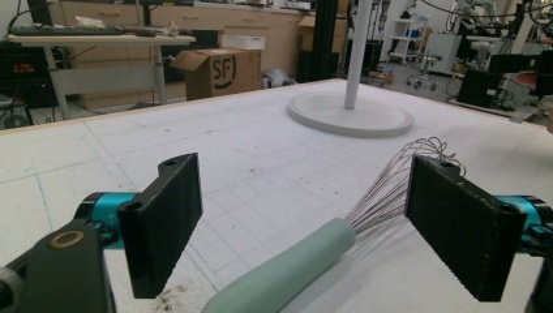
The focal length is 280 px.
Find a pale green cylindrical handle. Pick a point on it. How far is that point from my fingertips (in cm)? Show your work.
Where the fingertips would meet: pixel (300, 175), depth ≈ 11.4 cm
Pale green cylindrical handle: pixel (258, 294), depth ≈ 14.6 cm
Forward = object depth - fingertip depth = 14.6 - 11.4 = 3.2 cm
Right of the fingertips ≈ -1.9 cm
Down from the fingertips ≈ 6.4 cm
Total distance = √(forward² + right² + down²) = √(3.2² + (-1.9)² + 6.4²) = 7.4 cm
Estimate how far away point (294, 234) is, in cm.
21.7
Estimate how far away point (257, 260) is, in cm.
19.2
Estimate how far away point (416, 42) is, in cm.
371.1
